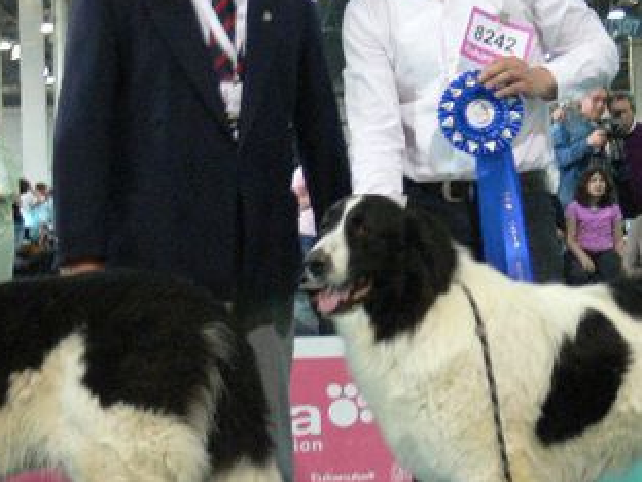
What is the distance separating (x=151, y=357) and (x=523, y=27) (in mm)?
1391

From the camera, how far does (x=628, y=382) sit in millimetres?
4460

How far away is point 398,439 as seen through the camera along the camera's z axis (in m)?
4.39

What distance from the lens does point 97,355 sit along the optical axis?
14.0ft

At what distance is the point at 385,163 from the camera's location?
15.4 feet

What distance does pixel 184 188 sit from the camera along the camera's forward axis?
187 inches

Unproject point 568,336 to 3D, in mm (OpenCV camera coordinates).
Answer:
(628, 243, 4428)

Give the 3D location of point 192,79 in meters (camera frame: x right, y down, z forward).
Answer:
(-0.35, -0.44, 4.73)

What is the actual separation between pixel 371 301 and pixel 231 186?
673 millimetres

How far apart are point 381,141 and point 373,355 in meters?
0.67

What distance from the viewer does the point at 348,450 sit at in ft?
21.5

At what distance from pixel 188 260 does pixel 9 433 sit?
73 centimetres

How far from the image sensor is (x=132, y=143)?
4.77 m

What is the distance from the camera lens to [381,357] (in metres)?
4.33

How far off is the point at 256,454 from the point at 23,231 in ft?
49.5

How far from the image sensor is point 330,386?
21.7 ft

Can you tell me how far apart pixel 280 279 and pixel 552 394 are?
3.05ft

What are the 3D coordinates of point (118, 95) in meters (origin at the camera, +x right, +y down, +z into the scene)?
(-0.56, -0.40, 4.80)
